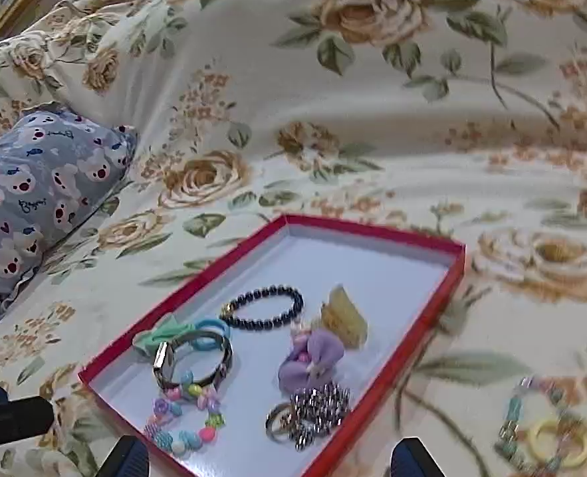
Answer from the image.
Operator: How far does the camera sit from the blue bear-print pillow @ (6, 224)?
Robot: ~60.1 centimetres
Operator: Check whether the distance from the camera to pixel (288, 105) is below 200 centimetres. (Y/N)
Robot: Y
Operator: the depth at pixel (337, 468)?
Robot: ~20.3 centimetres
